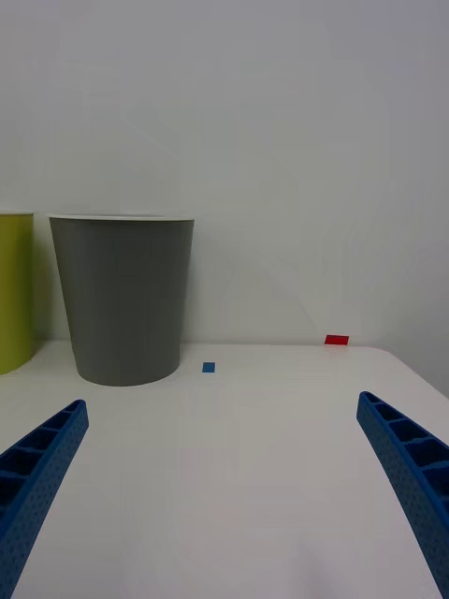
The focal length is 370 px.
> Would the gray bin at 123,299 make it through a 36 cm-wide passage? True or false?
True
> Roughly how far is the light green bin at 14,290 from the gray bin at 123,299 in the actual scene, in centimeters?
About 17.5 cm
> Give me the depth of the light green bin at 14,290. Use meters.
About 0.516 m
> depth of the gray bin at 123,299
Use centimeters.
About 47.1 cm
